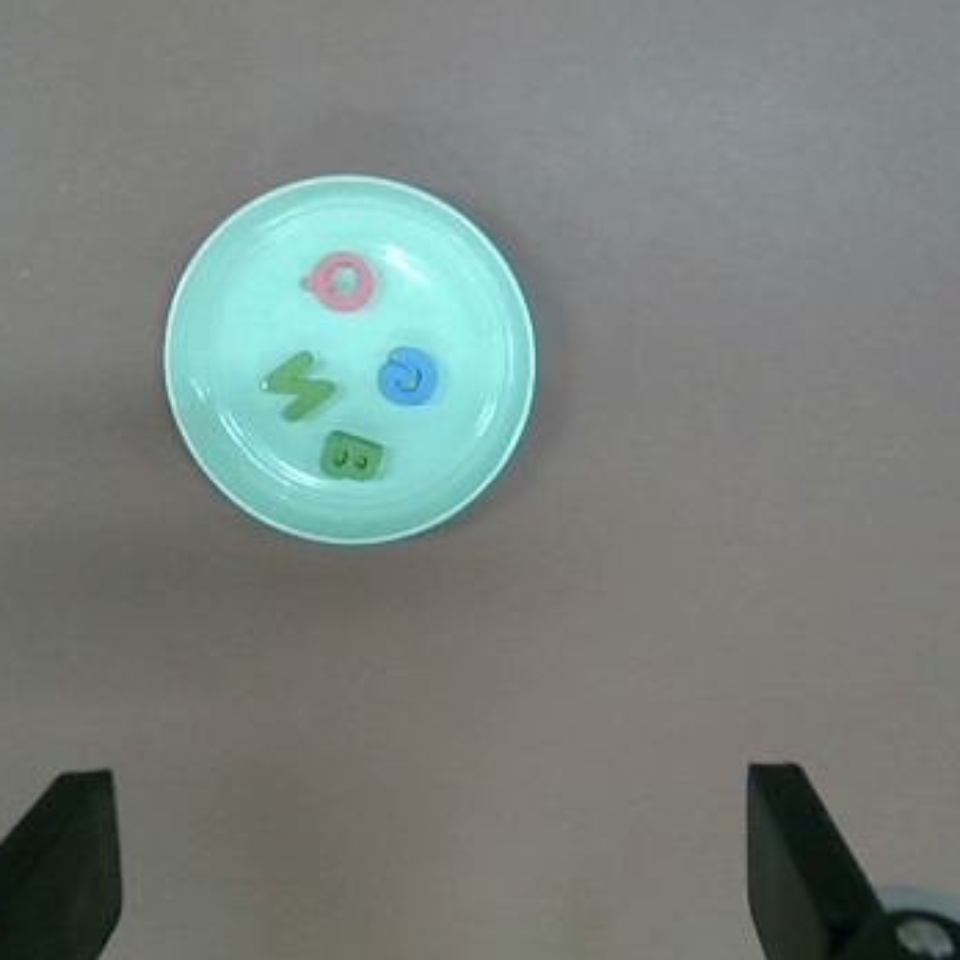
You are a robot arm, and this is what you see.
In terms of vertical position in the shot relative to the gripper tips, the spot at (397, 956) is further down.
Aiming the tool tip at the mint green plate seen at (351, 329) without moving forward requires 69 mm left and 46 mm up.
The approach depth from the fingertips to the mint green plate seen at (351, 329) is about 436 mm.
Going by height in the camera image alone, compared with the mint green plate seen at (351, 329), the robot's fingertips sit lower.
